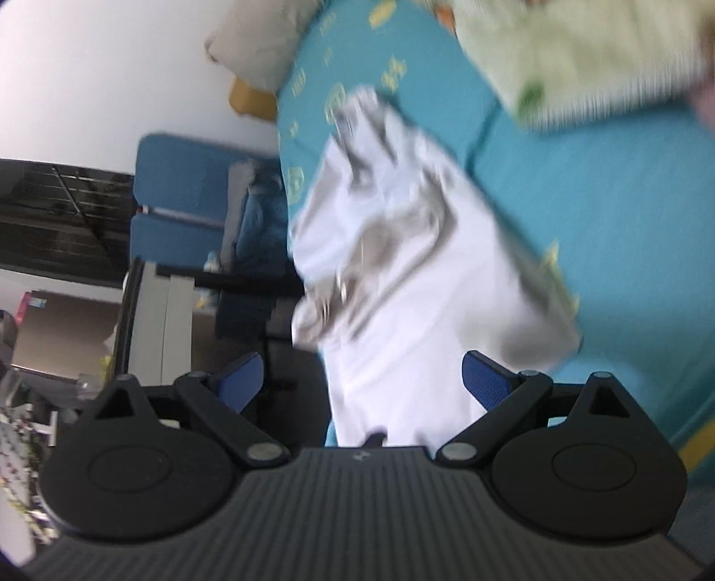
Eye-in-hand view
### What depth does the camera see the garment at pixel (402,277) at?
284 millimeters

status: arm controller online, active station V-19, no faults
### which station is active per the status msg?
The active station is V-19.

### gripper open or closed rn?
The gripper is open, with its two fingers spread apart.

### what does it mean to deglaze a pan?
Loosening browned bits with liquid

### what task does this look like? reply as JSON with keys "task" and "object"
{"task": "handling or folding laundry on a bed", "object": "white cloth"}

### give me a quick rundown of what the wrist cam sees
The view is tilted, looking over a bed with teal bedding that has a yellow pattern. A rumpled white cloth lies on it in front of the black gripper, with a pillow near the top. On the left there's a blue chair with something dark draped on it, plus some furniture and clutter.

